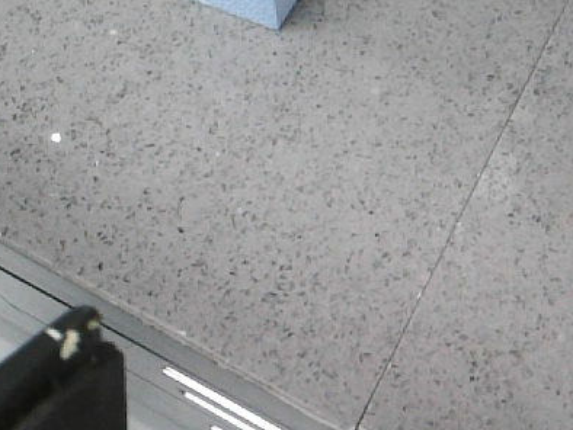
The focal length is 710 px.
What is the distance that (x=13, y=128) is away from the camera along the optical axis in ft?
1.096

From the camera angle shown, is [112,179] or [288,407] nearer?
[288,407]

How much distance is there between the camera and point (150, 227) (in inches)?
12.18

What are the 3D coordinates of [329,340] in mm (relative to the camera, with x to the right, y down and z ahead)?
(17, 49, 284)

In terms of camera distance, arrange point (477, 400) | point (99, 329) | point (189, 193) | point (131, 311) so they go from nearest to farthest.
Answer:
1. point (99, 329)
2. point (477, 400)
3. point (131, 311)
4. point (189, 193)

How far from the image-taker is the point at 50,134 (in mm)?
332

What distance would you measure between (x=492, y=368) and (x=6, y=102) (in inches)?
9.63

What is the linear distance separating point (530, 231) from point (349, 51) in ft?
0.401

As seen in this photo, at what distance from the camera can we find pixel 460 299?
0.288 meters

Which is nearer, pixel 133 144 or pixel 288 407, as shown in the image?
pixel 288 407

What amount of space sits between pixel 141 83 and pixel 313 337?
5.81 inches

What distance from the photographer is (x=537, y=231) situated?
29.9 cm

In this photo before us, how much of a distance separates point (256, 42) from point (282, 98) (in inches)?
1.42

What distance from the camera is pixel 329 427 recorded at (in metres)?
0.273

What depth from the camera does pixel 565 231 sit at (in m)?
0.298

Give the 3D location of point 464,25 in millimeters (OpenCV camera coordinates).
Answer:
(89, -95, 349)

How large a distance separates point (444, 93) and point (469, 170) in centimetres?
4.2

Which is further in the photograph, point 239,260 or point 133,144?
point 133,144

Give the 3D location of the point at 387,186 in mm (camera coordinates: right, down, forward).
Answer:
(44, -12, 312)

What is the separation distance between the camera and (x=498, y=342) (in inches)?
11.02

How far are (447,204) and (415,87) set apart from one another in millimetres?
63

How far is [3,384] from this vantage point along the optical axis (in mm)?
93

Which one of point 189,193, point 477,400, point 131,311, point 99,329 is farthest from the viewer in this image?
point 189,193
